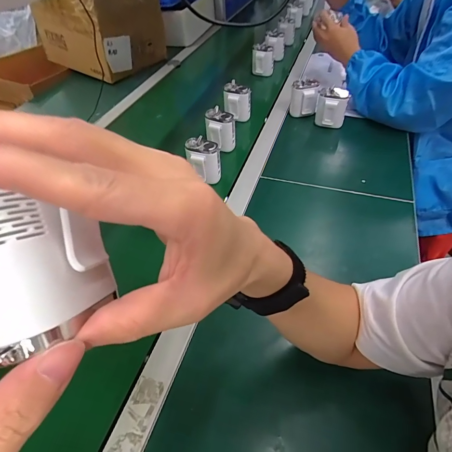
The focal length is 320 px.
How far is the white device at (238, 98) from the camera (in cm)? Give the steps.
Opposite edges: (235, 80), (234, 119)
Actual size ≈ 10.0 cm
Apparent size = sqrt((235 - 234)^2 + (119 - 80)^2) = 39 px
Depth = focal length * actual size / apparent size = 320 * 10.0 / 39 = 82.1 cm
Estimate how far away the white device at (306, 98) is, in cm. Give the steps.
Opposite edges: (302, 79), (302, 117)
Actual size ≈ 9.6 cm
Apparent size = 117 - 79 = 38 px
Depth = focal length * actual size / apparent size = 320 * 9.6 / 38 = 80.8 cm
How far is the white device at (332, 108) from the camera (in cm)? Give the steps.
Opposite edges: (336, 87), (326, 127)
Actual size ≈ 10.0 cm
Apparent size = sqrt((336 - 326)^2 + (127 - 87)^2) = 41 px
Depth = focal length * actual size / apparent size = 320 * 10.0 / 41 = 78.0 cm
